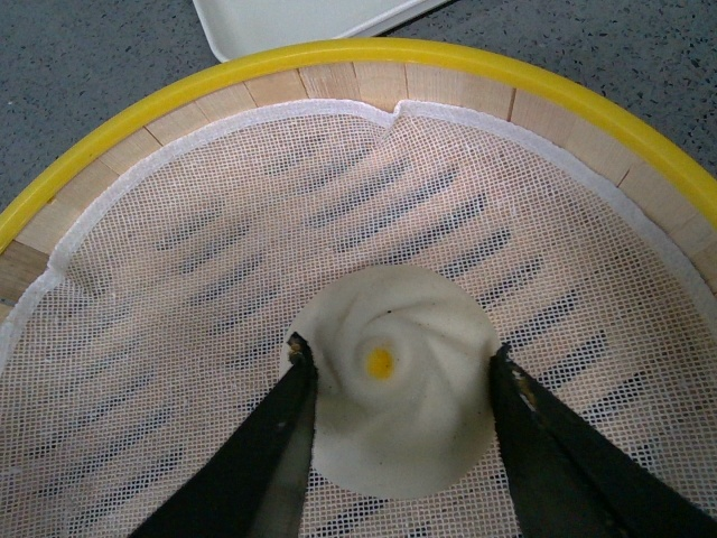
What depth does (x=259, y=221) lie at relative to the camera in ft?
0.512

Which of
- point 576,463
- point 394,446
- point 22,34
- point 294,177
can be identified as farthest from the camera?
point 22,34

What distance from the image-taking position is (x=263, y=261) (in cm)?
15.1

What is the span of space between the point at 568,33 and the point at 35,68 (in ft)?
0.946

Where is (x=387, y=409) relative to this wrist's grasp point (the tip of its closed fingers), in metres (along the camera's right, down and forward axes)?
(-0.003, 0.006, -0.010)

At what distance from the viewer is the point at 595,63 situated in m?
0.182

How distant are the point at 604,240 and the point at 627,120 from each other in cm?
3.3

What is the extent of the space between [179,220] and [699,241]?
6.01 inches

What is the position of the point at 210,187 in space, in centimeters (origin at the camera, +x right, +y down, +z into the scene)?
(-5.2, -3.1, 15.7)

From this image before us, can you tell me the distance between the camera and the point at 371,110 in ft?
0.472

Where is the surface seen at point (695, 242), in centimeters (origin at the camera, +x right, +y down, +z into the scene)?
(8.0, -0.8, 10.5)

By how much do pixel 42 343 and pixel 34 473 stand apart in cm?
3.9

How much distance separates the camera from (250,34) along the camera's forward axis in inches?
8.99

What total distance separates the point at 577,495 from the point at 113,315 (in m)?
0.147

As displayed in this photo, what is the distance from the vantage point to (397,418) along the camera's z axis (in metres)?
0.092

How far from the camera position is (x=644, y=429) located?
0.363 ft

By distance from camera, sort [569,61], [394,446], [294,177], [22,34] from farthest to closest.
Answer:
1. [22,34]
2. [569,61]
3. [294,177]
4. [394,446]

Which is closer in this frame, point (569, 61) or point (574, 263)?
point (574, 263)

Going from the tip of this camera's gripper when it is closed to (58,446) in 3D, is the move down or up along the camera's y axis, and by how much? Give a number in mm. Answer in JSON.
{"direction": "down", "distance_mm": 32}

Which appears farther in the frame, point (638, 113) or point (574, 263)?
point (638, 113)

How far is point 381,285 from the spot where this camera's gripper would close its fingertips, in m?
0.020

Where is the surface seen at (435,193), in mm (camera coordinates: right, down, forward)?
(25, -27, 147)

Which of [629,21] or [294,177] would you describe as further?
[629,21]

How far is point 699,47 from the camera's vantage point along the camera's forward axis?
0.574ft

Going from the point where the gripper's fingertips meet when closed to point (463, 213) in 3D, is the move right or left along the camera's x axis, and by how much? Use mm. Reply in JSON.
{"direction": "right", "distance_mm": 25}

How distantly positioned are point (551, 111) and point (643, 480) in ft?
0.296

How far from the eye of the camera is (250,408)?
0.133 meters
